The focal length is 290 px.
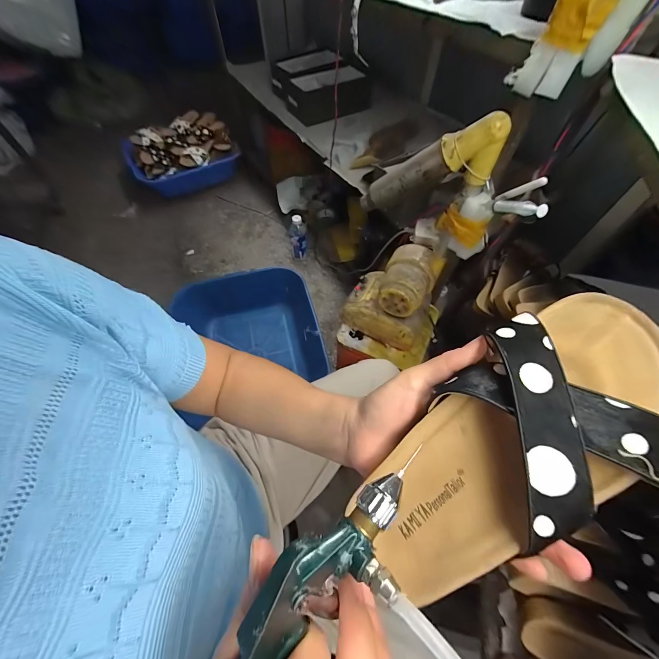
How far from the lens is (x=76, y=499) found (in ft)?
0.526

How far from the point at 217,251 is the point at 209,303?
40.9 cm

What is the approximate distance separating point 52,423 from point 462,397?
9.73 inches

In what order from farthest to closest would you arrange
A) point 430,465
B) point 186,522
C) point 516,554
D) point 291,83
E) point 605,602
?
point 291,83, point 605,602, point 186,522, point 430,465, point 516,554

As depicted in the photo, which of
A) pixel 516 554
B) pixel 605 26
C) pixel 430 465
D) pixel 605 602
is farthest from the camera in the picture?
pixel 605 26

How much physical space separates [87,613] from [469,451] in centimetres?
23.8

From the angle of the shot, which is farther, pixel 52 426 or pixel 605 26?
pixel 605 26

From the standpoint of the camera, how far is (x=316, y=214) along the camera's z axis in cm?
142.2

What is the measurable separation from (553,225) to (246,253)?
4.150 ft

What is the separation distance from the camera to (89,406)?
17.7 cm

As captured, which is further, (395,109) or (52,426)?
(395,109)

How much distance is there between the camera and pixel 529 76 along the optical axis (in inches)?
16.75

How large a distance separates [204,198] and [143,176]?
30.3 cm

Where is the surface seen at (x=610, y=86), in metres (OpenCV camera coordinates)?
(0.400, -0.346, 0.411)

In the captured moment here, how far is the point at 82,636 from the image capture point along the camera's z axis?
0.155m

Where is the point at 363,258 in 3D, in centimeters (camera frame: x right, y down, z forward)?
(15.1, -31.9, 130.4)

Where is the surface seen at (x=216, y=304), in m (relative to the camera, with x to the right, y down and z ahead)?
(-0.485, -0.108, 1.236)

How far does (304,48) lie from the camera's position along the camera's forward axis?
127.5 cm

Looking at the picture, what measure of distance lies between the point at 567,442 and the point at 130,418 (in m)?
0.267

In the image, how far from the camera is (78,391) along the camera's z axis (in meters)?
0.174

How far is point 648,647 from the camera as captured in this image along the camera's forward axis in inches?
11.22

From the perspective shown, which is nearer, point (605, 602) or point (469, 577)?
point (469, 577)

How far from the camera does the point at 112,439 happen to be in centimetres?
18.5
